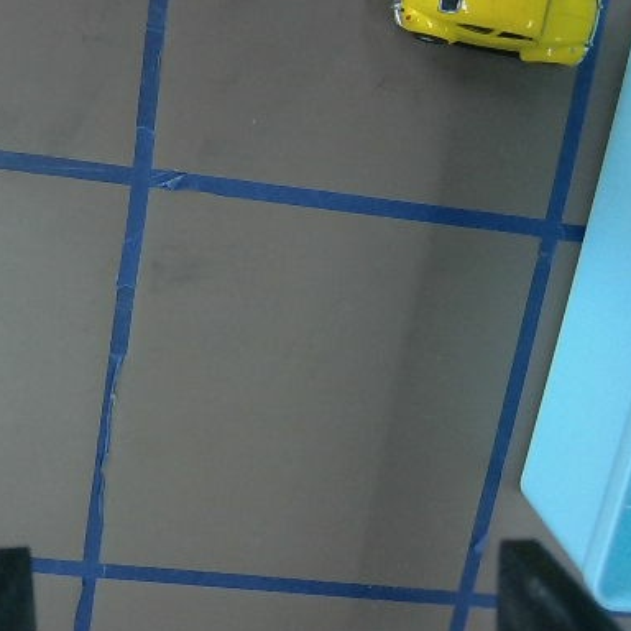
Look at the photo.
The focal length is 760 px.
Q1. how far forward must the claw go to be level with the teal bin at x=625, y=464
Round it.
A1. Approx. 20 centimeters

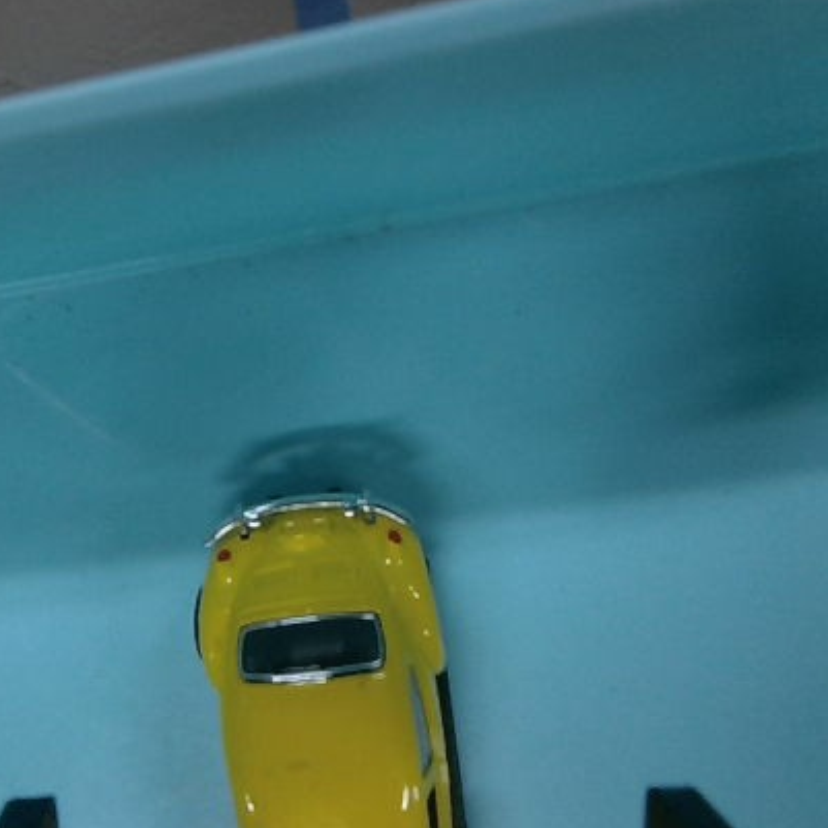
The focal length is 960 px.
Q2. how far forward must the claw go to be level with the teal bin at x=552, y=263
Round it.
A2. Approx. 3 centimeters

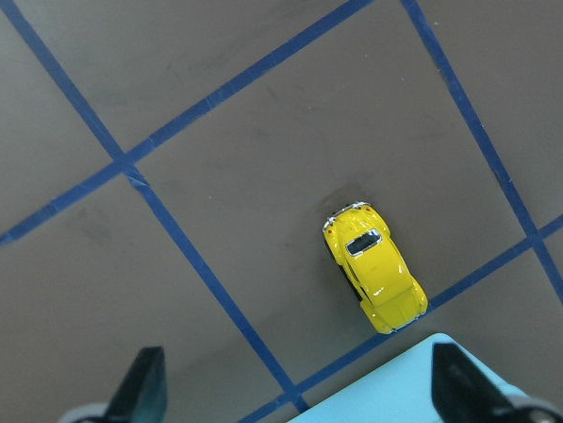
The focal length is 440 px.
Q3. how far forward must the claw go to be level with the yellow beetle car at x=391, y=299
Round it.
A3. Approx. 16 centimeters

